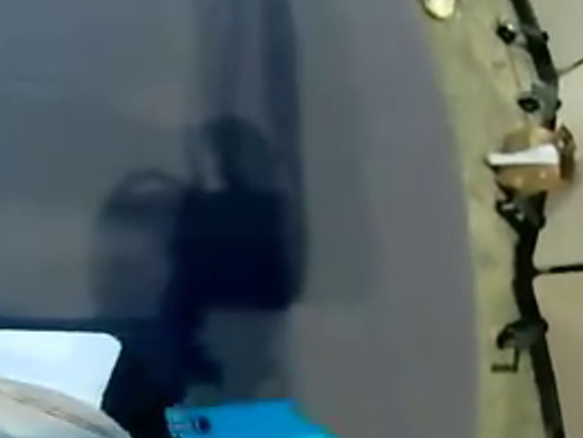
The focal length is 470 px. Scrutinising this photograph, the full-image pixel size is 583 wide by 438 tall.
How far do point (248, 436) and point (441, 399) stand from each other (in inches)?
10.21

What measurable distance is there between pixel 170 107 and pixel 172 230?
0.412 ft

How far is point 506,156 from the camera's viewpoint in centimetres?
143.8

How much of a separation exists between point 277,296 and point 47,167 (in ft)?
0.833

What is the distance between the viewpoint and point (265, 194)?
459 mm

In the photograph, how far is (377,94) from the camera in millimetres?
518

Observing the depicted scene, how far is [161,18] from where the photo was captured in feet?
1.541

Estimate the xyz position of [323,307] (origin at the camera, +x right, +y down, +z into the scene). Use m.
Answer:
(0.032, 0.085, 0.453)

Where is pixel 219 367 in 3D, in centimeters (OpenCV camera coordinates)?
(-6.5, 13.7, 41.5)

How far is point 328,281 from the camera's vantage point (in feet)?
1.506

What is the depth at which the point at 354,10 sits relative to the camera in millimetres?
537

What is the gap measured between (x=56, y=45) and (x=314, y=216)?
32.4cm

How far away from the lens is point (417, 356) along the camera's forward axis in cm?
47.1

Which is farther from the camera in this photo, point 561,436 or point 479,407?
point 561,436

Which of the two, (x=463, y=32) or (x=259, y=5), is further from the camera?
(x=463, y=32)

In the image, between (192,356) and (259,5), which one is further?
(259,5)

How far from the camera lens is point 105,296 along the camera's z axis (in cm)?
40.0

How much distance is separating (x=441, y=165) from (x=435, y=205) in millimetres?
50

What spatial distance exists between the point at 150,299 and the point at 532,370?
1494 millimetres

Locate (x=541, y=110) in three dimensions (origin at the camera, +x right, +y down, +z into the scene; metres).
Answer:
(0.964, -0.446, 1.582)

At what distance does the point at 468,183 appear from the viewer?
4.874 ft

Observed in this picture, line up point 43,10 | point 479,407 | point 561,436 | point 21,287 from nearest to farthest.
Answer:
point 21,287 < point 43,10 < point 479,407 < point 561,436

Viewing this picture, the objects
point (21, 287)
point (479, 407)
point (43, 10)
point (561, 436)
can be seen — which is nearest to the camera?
point (21, 287)
